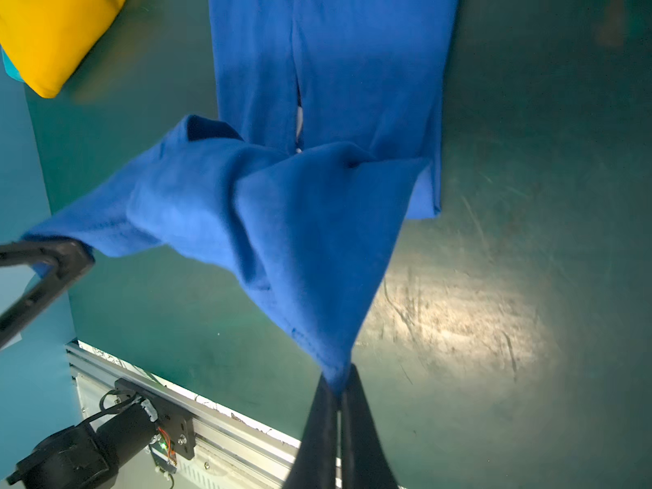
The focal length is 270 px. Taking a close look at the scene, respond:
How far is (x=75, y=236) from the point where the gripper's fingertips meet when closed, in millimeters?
154

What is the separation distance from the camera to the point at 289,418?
1.030 ft

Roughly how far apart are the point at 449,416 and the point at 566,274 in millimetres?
134

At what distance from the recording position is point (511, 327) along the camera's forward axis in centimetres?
19.0

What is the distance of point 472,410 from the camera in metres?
0.21

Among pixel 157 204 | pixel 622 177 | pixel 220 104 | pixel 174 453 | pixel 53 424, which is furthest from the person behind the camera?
pixel 53 424

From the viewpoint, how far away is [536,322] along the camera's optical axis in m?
0.18

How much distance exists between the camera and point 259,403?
0.33 m

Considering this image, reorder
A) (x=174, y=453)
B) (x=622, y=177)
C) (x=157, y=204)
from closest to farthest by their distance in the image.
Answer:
(x=157, y=204)
(x=622, y=177)
(x=174, y=453)

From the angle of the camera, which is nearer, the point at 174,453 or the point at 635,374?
the point at 635,374

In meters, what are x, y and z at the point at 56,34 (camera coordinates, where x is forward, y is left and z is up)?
(0.329, 0.329, 0.240)

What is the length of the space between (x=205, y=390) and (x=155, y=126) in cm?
32.9

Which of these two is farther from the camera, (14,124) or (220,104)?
(14,124)

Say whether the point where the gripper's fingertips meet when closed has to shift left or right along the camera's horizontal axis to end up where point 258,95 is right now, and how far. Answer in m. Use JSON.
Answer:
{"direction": "left", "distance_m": 0.061}

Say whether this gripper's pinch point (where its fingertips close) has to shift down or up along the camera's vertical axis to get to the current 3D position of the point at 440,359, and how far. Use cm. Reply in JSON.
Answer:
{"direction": "down", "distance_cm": 3.8}

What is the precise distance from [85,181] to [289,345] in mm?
423

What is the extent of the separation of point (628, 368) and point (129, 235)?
295 millimetres

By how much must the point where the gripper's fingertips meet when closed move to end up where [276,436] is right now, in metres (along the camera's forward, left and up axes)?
(0.233, 0.059, -0.162)

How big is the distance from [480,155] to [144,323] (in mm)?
488

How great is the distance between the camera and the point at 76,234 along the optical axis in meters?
0.15

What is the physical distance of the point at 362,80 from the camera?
201mm

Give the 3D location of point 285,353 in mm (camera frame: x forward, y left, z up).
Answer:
(298, 43, -108)

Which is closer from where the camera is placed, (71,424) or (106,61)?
(106,61)

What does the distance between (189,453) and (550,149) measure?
54.3 centimetres

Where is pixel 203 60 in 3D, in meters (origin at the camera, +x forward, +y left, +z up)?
(0.277, 0.126, 0.179)

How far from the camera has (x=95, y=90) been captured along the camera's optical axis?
15.09 inches

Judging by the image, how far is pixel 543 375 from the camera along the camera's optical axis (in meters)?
0.19
